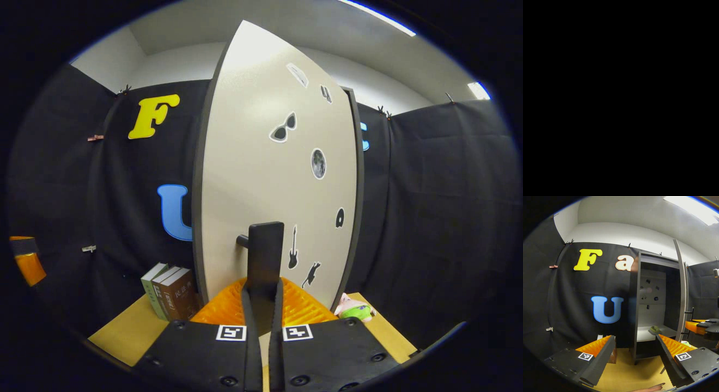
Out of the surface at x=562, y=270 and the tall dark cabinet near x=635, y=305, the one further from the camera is the surface at x=562, y=270.
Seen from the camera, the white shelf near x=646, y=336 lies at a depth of fifty-three centimetres.
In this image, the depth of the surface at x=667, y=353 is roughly seven centimetres.
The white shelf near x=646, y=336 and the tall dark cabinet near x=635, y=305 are twenty-nine centimetres apart.
